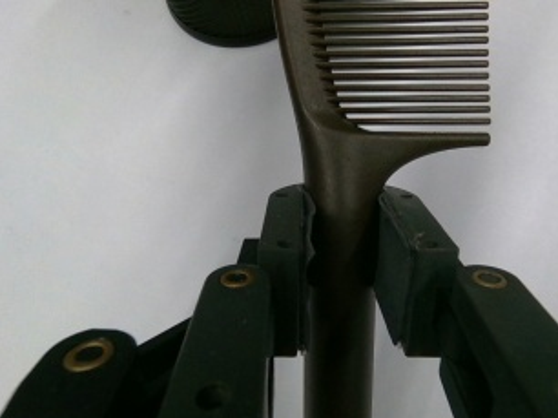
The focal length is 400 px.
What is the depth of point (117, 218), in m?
0.17
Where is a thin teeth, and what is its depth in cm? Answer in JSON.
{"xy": [387, 52], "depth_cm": 9.5}
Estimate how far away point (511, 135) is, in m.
0.17
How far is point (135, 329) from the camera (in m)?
0.16
